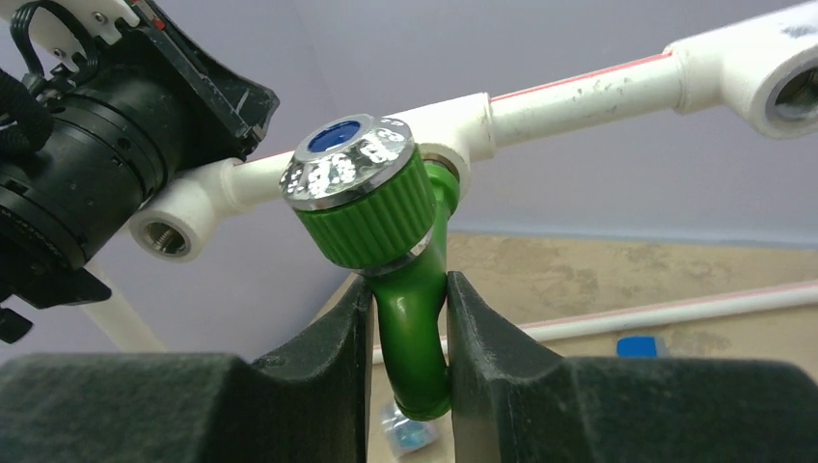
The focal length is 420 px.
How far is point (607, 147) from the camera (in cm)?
61.0
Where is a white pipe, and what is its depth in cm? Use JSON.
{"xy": [112, 313], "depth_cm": 31.1}
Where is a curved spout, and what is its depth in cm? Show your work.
Position in the image: (410, 289)
Edges: (372, 290), (445, 293)
Span in pixels = sqrt((445 - 372)**2 + (293 - 290)**2) = 73 px
True span ~ 2.2 cm
Distance from the camera = focal length * true span / span in pixels = 420 * 2.2 / 73 = 12.7 cm
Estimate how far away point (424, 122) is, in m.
0.199
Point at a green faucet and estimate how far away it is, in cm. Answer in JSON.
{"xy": [373, 198], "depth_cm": 10.1}
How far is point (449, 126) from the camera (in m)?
0.197
